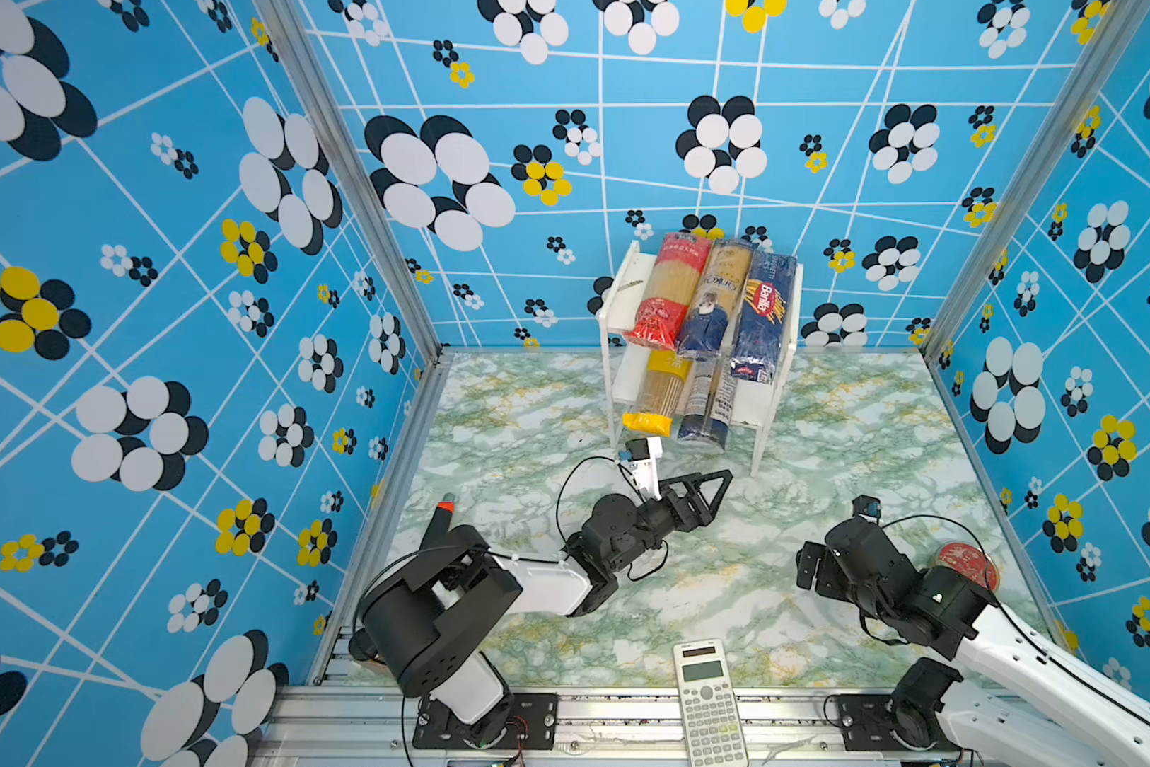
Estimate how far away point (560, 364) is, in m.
1.201
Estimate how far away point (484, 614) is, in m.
0.457
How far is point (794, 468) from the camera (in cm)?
102.3
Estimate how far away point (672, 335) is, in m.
0.747
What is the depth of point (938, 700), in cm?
63.2
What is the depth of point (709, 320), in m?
0.752
